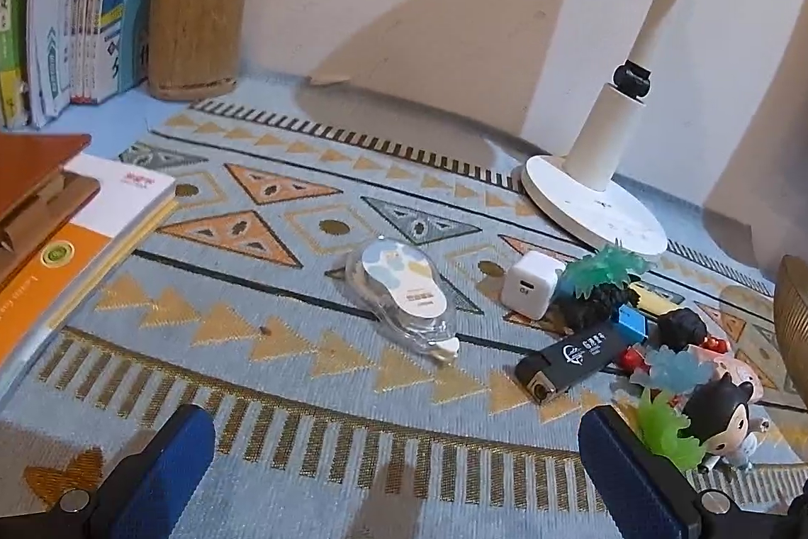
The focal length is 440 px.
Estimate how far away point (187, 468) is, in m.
0.090
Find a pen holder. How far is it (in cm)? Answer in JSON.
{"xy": [197, 36], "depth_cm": 31.8}
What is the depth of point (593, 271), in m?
0.218
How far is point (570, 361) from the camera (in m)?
0.206
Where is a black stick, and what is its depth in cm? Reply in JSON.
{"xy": [573, 362], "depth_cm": 20.6}
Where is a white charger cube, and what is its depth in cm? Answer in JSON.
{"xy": [531, 284], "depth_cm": 22.8}
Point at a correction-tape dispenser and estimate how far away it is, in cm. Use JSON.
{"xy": [402, 298], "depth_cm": 20.4}
